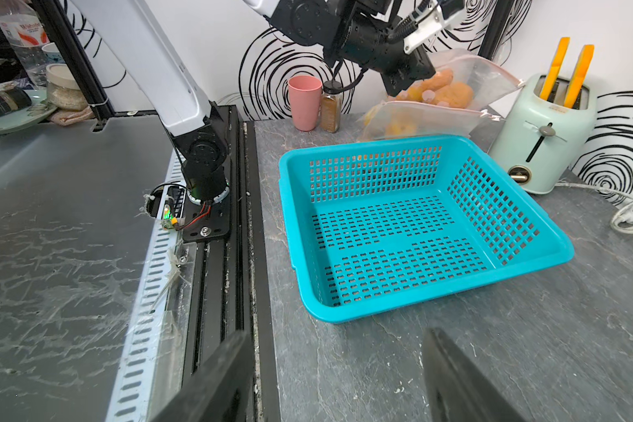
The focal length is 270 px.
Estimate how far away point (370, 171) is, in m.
0.50
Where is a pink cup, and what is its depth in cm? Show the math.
Location: (304, 92)
Edge pixels: (289, 103), (319, 103)
Span in pixels = 319 - 289 = 30 px
Real span: about 7.1 cm
Depth = focal length * real span / span in pixels = 270 * 7.1 / 30 = 63.9 cm
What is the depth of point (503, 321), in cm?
38.1
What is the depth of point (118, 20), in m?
0.30
